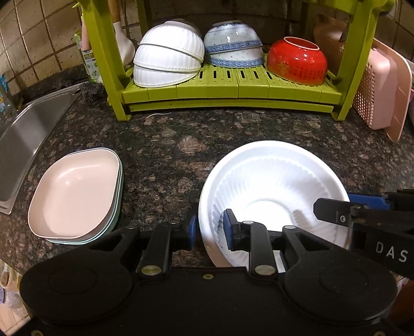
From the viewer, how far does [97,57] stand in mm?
218

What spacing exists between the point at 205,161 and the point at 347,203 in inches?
7.22

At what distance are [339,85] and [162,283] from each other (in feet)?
1.29

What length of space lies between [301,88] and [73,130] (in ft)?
1.47

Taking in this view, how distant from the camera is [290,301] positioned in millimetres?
43

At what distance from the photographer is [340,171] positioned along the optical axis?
0.24 metres

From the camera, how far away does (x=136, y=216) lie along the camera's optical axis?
21.2cm

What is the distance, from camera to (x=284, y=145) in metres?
0.17

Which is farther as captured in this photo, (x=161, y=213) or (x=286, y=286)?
(x=161, y=213)

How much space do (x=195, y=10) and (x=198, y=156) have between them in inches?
16.76

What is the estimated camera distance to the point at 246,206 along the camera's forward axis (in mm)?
184

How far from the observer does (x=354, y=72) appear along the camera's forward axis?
22.2 cm

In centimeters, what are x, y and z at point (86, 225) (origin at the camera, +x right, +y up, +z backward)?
(-15.3, -7.2, -19.7)

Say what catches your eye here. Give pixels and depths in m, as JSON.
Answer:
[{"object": "rack", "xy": [228, 91], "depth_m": 0.288}]

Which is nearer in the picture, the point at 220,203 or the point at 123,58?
the point at 220,203

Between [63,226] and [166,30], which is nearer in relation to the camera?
[63,226]

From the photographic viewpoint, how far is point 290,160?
0.17 meters

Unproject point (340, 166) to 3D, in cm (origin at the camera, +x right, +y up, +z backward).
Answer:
(19.9, 0.2, -24.4)
